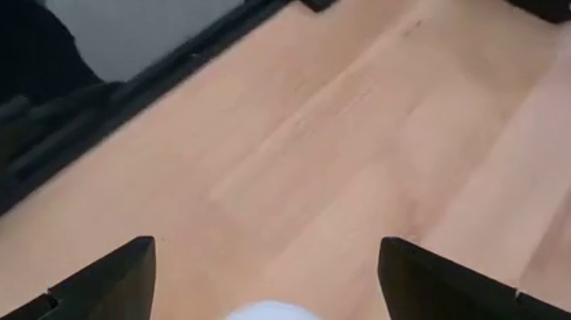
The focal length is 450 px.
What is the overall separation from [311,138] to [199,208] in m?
0.073

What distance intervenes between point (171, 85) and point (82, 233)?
0.094 meters

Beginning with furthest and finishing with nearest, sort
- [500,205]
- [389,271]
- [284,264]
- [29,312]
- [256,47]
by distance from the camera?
1. [256,47]
2. [500,205]
3. [284,264]
4. [389,271]
5. [29,312]

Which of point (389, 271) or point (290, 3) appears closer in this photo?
point (389, 271)

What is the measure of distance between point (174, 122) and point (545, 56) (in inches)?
9.89

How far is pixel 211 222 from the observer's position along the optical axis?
20.5cm

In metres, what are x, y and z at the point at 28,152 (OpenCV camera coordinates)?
(-0.121, -0.004, 0.195)

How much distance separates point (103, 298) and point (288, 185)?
0.522 feet

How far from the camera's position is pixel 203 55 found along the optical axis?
255 millimetres

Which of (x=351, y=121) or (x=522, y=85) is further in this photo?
(x=522, y=85)

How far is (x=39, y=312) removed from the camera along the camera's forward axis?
6.2cm

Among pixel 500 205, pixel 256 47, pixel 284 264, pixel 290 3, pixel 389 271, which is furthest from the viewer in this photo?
pixel 290 3

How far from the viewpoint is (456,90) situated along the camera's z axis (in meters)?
0.284

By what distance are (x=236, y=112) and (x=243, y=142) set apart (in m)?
0.019

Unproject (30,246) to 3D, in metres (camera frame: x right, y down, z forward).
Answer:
(-0.111, 0.038, 0.179)

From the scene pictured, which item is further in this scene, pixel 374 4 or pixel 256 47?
pixel 374 4

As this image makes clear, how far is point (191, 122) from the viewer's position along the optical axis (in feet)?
0.755

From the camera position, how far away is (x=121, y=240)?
0.623ft

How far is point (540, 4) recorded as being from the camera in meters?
0.334

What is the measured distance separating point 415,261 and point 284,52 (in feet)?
0.654

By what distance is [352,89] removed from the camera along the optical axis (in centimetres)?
26.7

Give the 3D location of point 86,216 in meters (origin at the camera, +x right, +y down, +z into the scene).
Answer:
(-0.090, 0.026, 0.192)

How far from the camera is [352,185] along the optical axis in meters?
0.233
